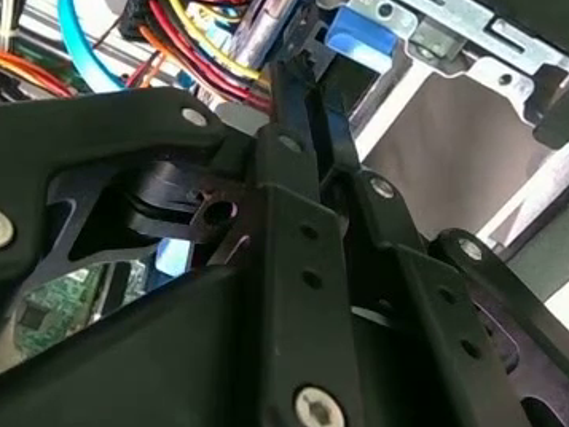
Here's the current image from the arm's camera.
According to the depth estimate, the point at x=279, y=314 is 0.077 m from the camera.
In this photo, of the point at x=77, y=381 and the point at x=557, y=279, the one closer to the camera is the point at x=77, y=381.
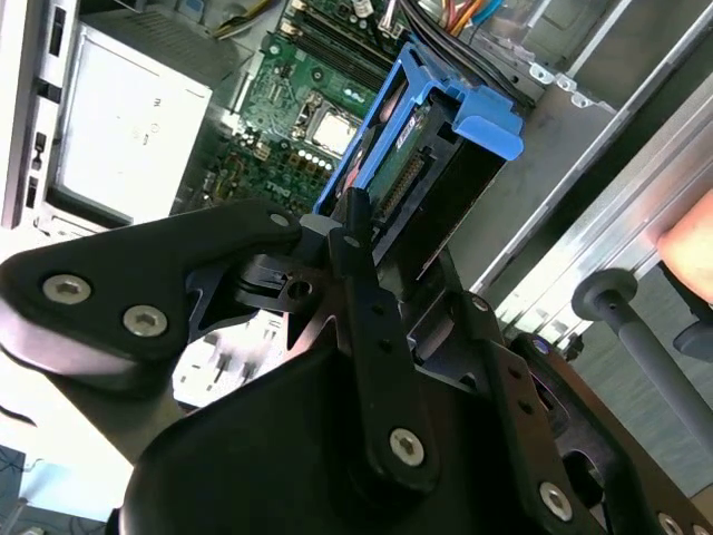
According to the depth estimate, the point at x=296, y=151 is 0.440 m from the camera.
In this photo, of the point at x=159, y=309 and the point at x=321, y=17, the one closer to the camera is the point at x=159, y=309.
